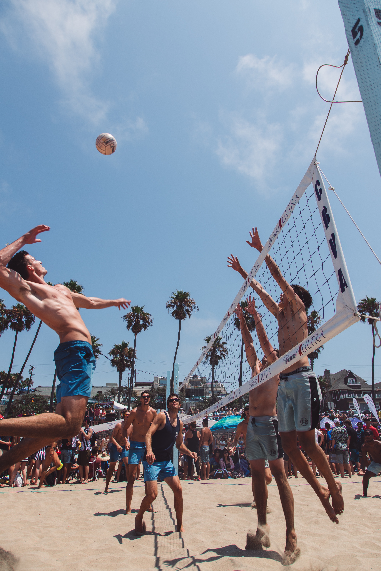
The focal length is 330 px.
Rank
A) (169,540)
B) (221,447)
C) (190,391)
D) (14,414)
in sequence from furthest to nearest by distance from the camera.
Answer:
(190,391), (14,414), (221,447), (169,540)

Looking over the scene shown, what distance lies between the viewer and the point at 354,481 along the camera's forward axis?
7836 millimetres

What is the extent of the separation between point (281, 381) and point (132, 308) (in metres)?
27.2

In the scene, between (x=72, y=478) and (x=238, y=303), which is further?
(x=72, y=478)

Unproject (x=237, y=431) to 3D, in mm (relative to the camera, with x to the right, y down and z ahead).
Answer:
(937, 2888, 6484)

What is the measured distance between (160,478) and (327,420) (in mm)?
6004

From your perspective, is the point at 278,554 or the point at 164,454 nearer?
the point at 278,554

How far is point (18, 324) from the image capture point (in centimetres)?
2570

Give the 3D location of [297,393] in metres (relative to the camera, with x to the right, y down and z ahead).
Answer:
(0.93, 0.93, 2.84)

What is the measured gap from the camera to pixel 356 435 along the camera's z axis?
9.66 meters

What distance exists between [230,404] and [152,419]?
25904 millimetres

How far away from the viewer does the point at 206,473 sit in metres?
9.48

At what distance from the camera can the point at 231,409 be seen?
18062 mm

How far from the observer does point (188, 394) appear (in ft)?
163

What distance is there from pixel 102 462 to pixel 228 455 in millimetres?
4040

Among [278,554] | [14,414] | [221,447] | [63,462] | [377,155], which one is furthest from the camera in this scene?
[14,414]

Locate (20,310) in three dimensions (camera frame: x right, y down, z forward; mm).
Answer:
(-13300, 1925, 25641)

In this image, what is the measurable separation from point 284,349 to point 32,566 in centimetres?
287

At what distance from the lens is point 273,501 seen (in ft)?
17.7

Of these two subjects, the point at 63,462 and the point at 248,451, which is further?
the point at 63,462

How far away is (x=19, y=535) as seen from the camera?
12.1 ft

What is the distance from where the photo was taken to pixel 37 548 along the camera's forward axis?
3262mm

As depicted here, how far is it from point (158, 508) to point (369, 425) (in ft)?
20.4
